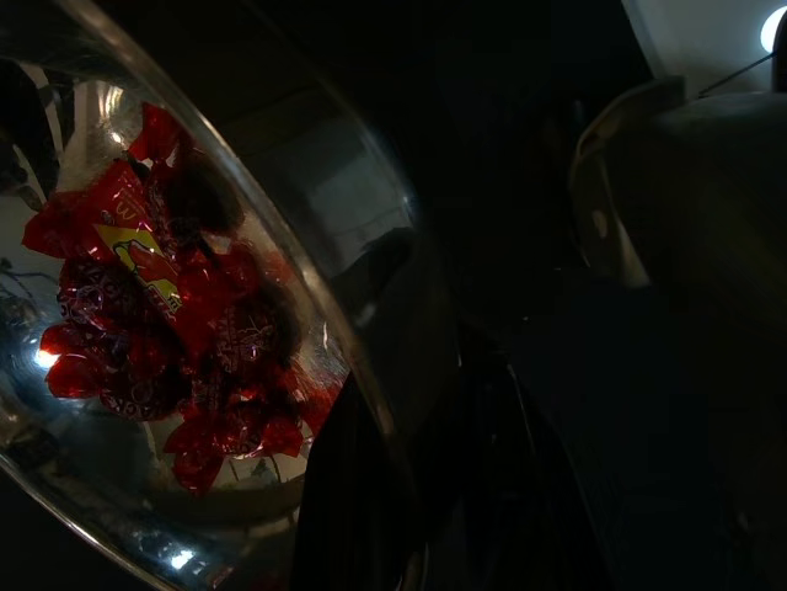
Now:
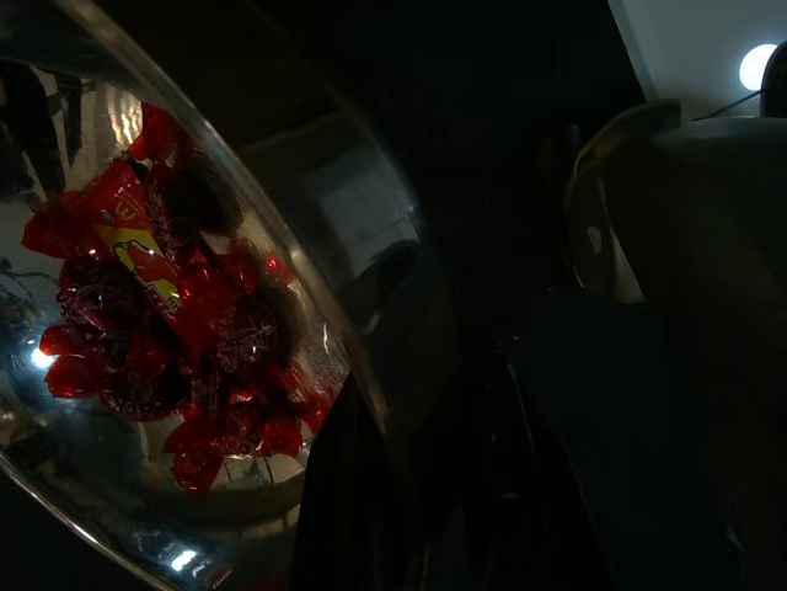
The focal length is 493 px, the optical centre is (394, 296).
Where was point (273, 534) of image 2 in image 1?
[276, 533]
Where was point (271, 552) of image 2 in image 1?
[273, 549]
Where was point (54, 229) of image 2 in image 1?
moved
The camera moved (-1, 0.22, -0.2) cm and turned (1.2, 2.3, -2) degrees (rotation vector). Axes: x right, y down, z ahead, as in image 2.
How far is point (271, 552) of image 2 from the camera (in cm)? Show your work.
Match in image 1: (273, 549)
Lens distortion: small
Without the rotation = (273, 549) rotated by (-1.2, -2.3, 2) degrees = (241, 560)
Disparity in x = 241 − 271 = -30 px
Pixels from centre = 241 − 394 = -153 px
Depth = (focal length × move right − pixels from centre × move ahead) / disparity = (493 × (-1) − (-153) × (-0.2)) / (-30) = (-493 − 30.6) / (-30) = -523.6 / (-30) = 17.5 cm
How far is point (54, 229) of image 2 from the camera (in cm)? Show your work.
Match in image 1: it moved, so can't triangulate
Depth by eye ≈ 15.6 cm
